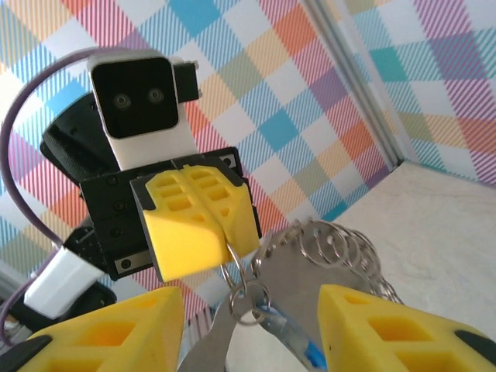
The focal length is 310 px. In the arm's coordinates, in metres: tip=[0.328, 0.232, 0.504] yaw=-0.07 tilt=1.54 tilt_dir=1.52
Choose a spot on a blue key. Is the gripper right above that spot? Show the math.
Blue key: at (300, 341)
Going straight down, the gripper lands: below the picture
Offset right in the picture ≈ -0.006 m
Offset up in the picture ≈ 0.019 m
Picture right, in the arm's axes = (cos(yaw), sin(yaw)) = (cos(-0.07), sin(-0.07)) = (0.998, -0.070)
Picture up, in the arm's axes = (-sin(yaw), cos(yaw)) = (0.070, 0.998)
Move = offset right × picture right + offset up × picture up = -0.006 × (0.998, -0.070) + 0.019 × (0.070, 0.998) = (-0.005, 0.019) m
Target = tip + move = (0.328, 0.232) + (-0.005, 0.019) = (0.323, 0.251) m
Distance to move = √((-0.005)² + 0.019²) = 0.01965 m
Lined up (within 0.02 m)? 0.01965 < 0.02, so yes
